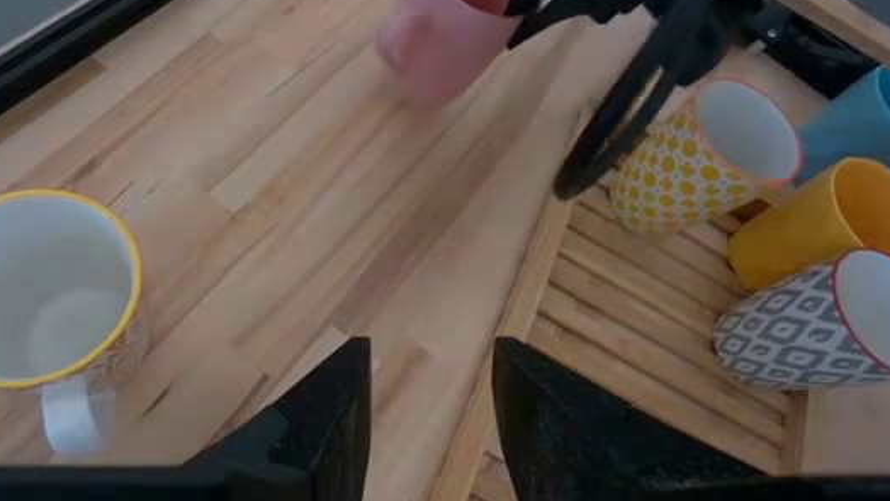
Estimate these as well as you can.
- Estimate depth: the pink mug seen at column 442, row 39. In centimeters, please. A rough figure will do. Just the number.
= 35
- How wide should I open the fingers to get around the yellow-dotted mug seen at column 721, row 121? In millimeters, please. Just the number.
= 77
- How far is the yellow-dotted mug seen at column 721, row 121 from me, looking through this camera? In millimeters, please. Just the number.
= 386
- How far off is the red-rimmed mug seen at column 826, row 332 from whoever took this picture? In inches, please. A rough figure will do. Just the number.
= 13
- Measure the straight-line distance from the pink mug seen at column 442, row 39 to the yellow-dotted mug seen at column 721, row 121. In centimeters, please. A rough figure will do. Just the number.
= 21
